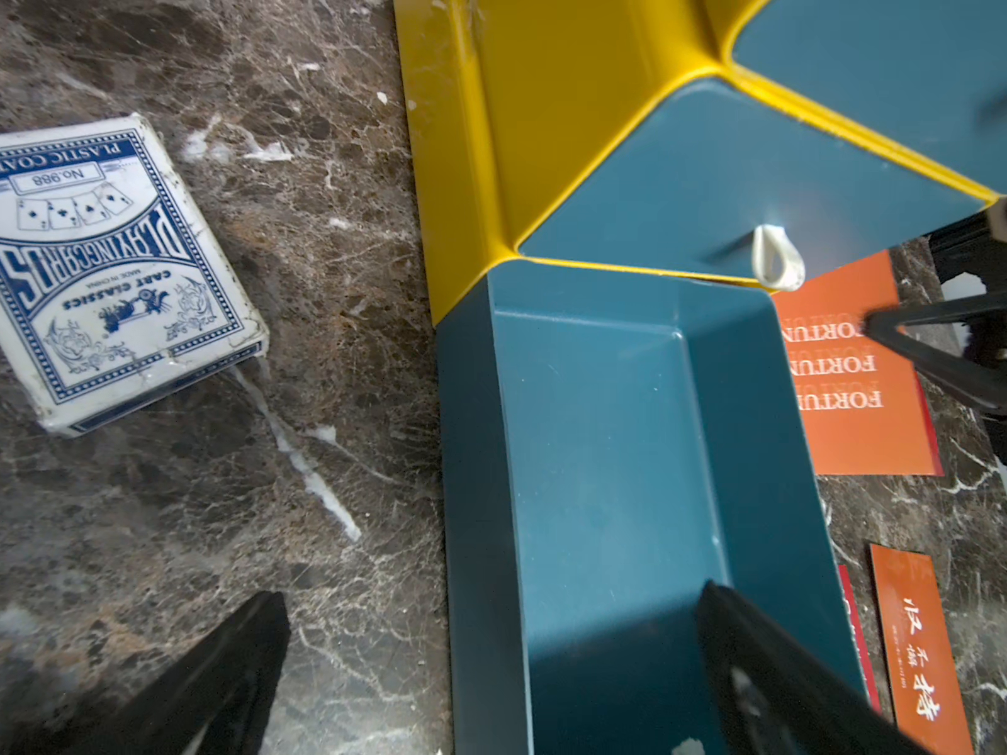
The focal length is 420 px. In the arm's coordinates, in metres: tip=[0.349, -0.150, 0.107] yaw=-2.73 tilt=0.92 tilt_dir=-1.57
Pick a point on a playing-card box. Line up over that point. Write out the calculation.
Playing-card box: at (78, 242)
Where the gripper would land: (381, 572)
Gap right in the image ≈ -0.113 m
Gap up in the image ≈ 0.099 m
Image right, in the arm's axes = (cos(yaw), sin(yaw)) = (cos(-2.73), sin(-2.73)) = (-0.916, -0.400)
Image up, in the arm's axes = (-sin(yaw), cos(yaw)) = (0.400, -0.916)
Move = gap right × image right + gap up × image up = -0.113 × (-0.916, -0.400) + 0.099 × (0.400, -0.916) = (0.143, -0.045) m
Goal = tip + move = (0.349, -0.150) + (0.143, -0.045) = (0.492, -0.195) m
Length of the move = √(0.143² + (-0.045)²) = 0.150 m
Already lined up (within 0.02 m)? 0.150 ≥ 0.02, so no
